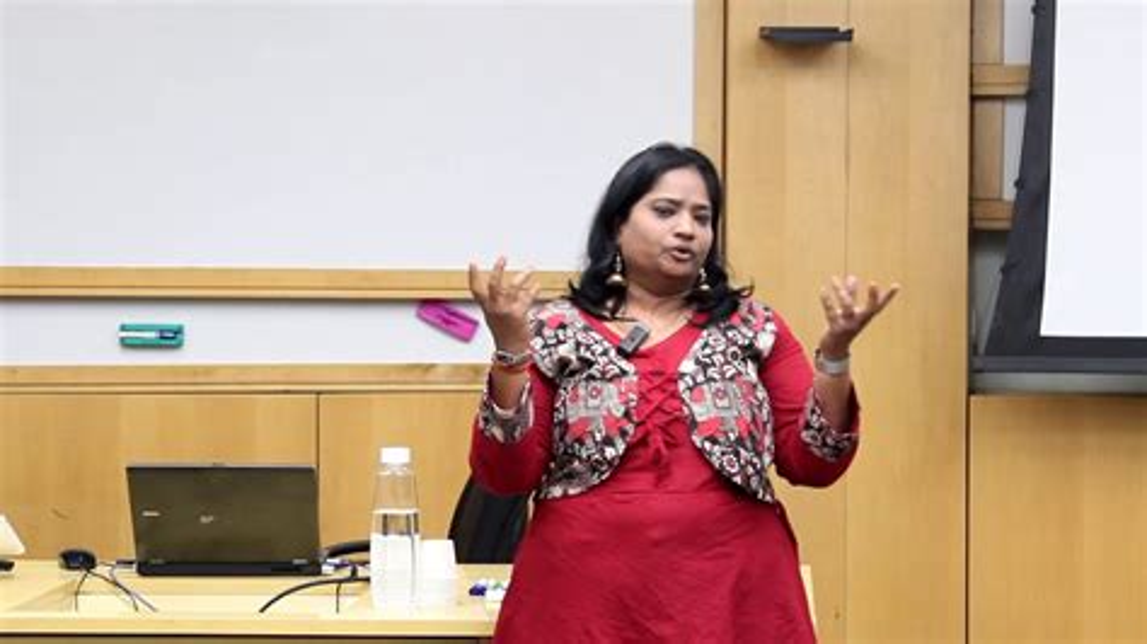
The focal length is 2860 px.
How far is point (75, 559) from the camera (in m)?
5.284
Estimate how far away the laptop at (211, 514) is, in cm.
509.8
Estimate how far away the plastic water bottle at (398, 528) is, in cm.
460.4
